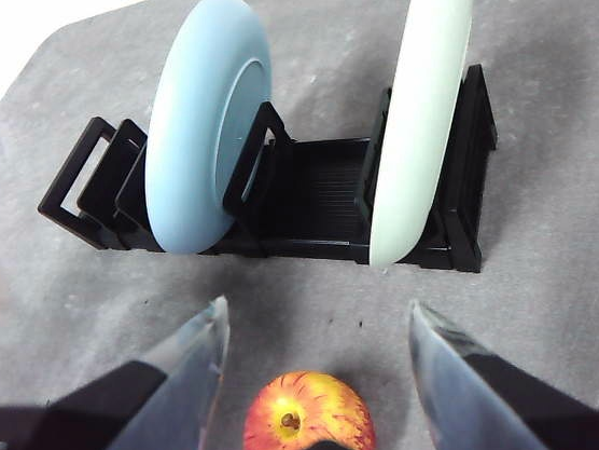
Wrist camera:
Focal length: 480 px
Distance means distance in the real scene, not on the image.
- Distance (the spot at <484, 339>, the spot at <533, 71>): 0.229 metres.
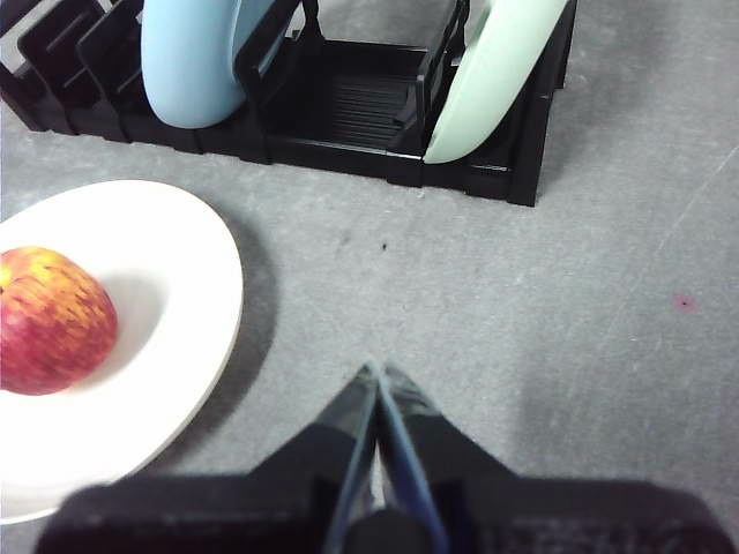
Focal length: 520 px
- Distance (the plate at <173, 300>, the apple at <52, 320>): 0.065 metres.
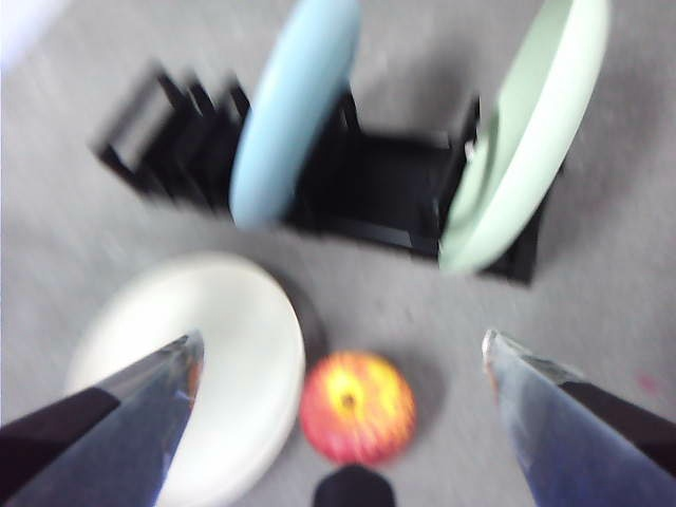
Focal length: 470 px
- Distance (the apple at <355, 408>, the spot at <512, 196>): 0.151 metres.
